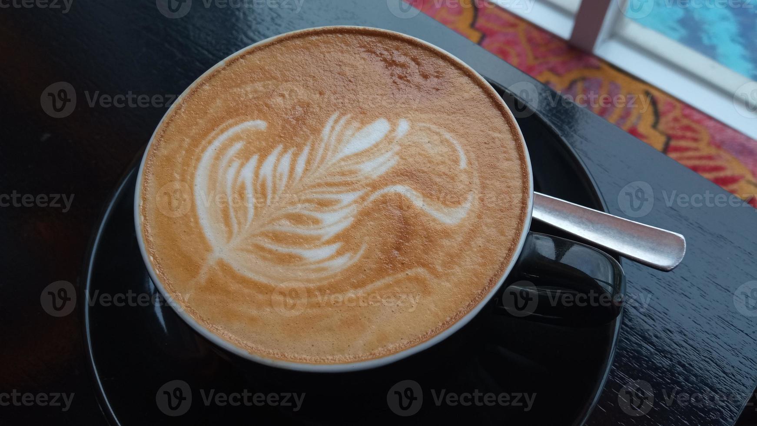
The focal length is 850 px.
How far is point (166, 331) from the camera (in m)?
0.243
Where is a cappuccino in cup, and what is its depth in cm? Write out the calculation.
Location: (332, 197)
Opposite edges: (138, 230), (526, 163)
Size in pixels = sqrt((526 - 138)**2 + (230 - 163)**2) = 394 px
Real size ~ 10.6 cm
Distance = focal length * real size / size in pixels = 850 * 10.6 / 394 = 22.9 cm
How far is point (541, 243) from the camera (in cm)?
22.2
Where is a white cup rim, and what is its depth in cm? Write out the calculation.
Location: (325, 367)
Opposite edges: (143, 255), (531, 218)
Size in pixels = sqrt((531 - 143)**2 + (255 - 218)**2) = 390 px
Real size ~ 9.5 cm
Distance = focal length * real size / size in pixels = 850 * 9.5 / 390 = 20.7 cm
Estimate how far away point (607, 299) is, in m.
0.214
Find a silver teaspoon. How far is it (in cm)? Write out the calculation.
Location: (613, 231)
Opposite edges: (534, 204), (683, 257)
Size in pixels = sqrt((683 - 534)**2 + (257 - 204)**2) = 158 px
Real size ~ 4.3 cm
Distance = focal length * real size / size in pixels = 850 * 4.3 / 158 = 23.1 cm
